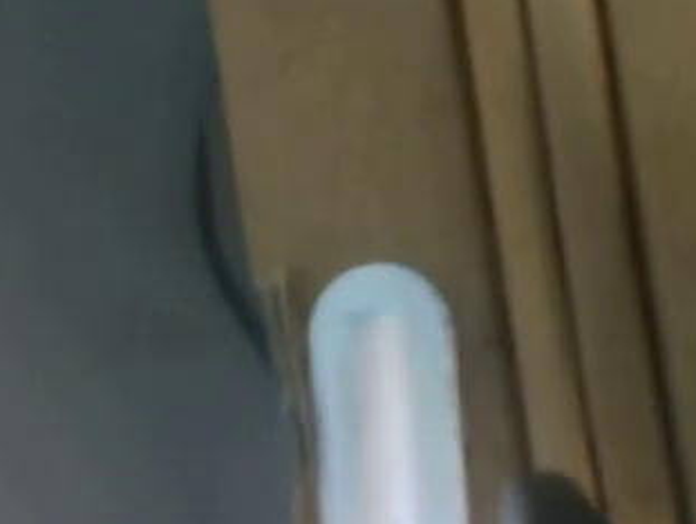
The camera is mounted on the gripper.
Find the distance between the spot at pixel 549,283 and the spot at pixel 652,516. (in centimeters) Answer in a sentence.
The Euclidean distance from the spot at pixel 549,283 to the spot at pixel 652,516 measures 2.2 centimeters.
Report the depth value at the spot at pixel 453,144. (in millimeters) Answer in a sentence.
The spot at pixel 453,144 appears at a camera distance of 125 millimeters.
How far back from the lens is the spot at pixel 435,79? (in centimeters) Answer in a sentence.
The camera is separated from the spot at pixel 435,79 by 12.5 centimeters.
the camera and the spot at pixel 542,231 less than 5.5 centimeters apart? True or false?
False.
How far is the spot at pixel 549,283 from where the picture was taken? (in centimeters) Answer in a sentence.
Relative to the camera, the spot at pixel 549,283 sits at a depth of 12.3 centimeters.
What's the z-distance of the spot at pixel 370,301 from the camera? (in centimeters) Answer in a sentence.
From the viewpoint of this photo, the spot at pixel 370,301 is 12.4 centimeters away.
